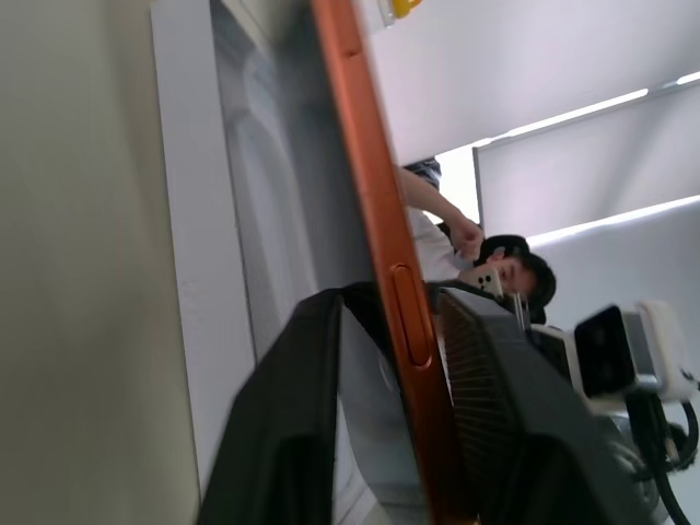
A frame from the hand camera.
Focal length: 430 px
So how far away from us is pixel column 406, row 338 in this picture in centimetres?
9 cm
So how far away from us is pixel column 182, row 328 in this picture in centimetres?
14 cm
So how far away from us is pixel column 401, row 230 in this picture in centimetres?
10 cm
